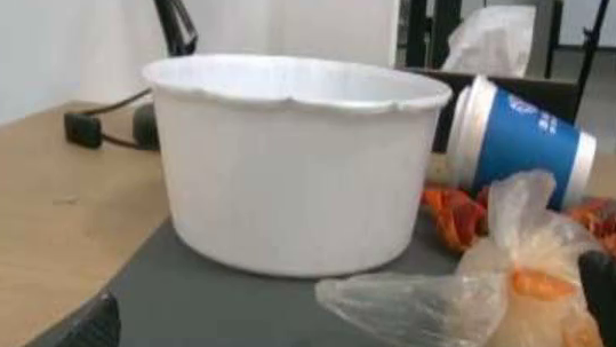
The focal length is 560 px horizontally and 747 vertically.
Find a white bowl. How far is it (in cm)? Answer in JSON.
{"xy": [294, 158], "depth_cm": 33.5}
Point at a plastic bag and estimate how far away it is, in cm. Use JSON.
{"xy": [511, 318], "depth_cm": 25.3}
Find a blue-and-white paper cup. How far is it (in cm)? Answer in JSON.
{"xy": [503, 135], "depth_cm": 50.9}
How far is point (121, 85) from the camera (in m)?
0.88
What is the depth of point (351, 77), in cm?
51.7
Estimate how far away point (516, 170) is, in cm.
51.1
